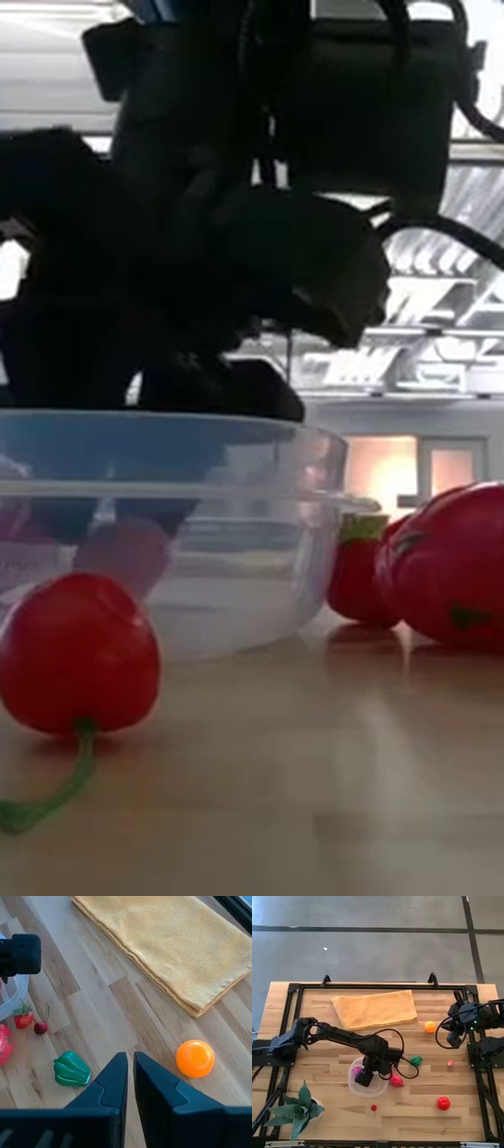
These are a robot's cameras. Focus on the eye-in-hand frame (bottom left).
The approach depth from the fingertips to the orange ball at (194, 1058) is about 20 cm.
With respect to the gripper tips, the lateral displacement of the orange ball at (194, 1058) is 12 cm to the right.
